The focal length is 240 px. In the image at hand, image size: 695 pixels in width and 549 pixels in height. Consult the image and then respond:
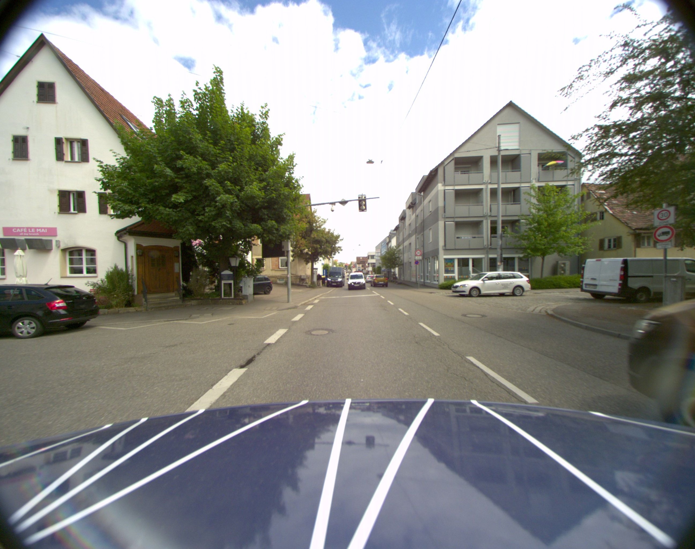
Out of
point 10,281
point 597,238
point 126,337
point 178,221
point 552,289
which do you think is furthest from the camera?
point 597,238

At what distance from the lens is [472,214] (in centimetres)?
2172

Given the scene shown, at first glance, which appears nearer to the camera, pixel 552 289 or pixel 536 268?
pixel 552 289

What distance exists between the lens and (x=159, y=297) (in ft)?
39.4

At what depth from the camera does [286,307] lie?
40.6 feet

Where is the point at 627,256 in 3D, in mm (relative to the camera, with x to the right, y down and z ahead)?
(20550, -1542, 17998)

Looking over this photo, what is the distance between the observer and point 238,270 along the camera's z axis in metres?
13.5

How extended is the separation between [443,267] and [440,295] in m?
5.19

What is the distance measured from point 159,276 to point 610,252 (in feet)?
101

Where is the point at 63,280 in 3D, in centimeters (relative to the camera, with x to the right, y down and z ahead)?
(-1380, 16, 1180)

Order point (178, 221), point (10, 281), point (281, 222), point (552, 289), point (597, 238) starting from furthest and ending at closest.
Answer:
point (597, 238) > point (552, 289) > point (10, 281) > point (281, 222) > point (178, 221)

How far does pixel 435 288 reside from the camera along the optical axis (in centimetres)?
2374

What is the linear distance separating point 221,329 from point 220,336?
1.15 metres

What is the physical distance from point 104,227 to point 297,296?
10961 mm

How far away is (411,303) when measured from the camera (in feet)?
43.3

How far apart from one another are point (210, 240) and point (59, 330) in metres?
6.29

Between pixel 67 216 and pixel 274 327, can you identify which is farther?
pixel 67 216

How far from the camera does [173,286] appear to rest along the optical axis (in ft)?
41.3

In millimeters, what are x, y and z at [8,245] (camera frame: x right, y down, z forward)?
(-15641, -1442, 11211)

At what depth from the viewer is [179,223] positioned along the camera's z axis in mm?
8819

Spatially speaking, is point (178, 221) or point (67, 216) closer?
point (178, 221)

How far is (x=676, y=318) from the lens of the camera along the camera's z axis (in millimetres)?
6444

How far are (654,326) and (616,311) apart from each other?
10.1 ft
